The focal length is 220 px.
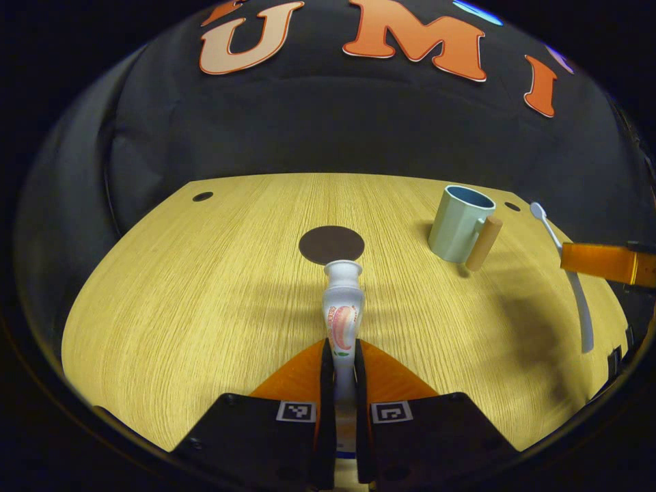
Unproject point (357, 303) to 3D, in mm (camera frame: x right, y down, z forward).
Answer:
(18, 42, 135)

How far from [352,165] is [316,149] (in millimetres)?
118

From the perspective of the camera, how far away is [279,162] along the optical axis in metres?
0.602

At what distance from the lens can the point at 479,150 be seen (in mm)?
496

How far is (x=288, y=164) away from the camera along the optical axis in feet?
1.987

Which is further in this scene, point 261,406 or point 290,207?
point 290,207

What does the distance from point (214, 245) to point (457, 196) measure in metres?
0.432

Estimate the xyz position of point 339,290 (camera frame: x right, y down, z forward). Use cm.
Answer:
(0.7, 3.3, 14.1)

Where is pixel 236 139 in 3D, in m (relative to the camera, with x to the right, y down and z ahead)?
(-0.274, -0.357, 0.534)

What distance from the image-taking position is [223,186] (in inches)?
23.19

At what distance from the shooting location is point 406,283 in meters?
0.289

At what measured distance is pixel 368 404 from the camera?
6.6cm

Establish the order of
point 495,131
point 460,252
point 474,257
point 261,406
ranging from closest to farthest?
point 261,406 < point 474,257 < point 460,252 < point 495,131

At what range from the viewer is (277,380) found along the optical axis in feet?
0.290

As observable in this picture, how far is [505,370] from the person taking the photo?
0.157m

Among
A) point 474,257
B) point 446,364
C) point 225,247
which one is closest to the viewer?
point 446,364

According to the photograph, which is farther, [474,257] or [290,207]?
[290,207]

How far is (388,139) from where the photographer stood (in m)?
0.527

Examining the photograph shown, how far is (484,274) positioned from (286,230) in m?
0.365

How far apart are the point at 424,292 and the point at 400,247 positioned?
108 millimetres

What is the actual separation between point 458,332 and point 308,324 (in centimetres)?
18.6

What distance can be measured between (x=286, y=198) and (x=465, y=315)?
460 mm

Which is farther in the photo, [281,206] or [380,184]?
[380,184]
